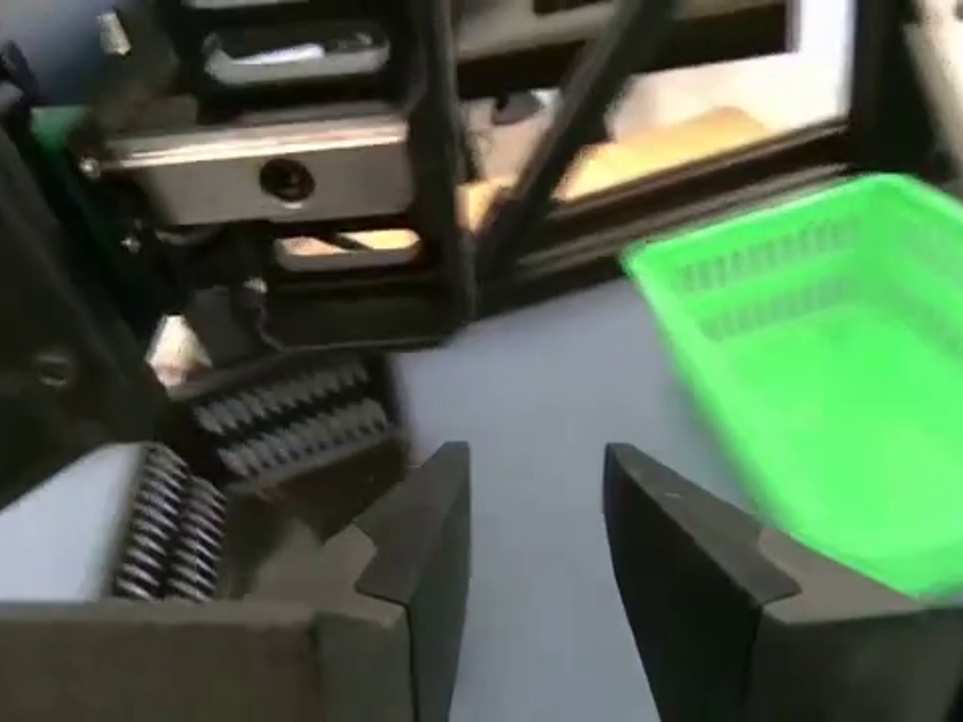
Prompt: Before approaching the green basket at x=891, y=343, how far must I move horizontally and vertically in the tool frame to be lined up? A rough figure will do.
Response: 0.15 m to the right / 0.02 m down

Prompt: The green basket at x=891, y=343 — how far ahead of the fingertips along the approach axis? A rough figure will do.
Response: 0.14 m

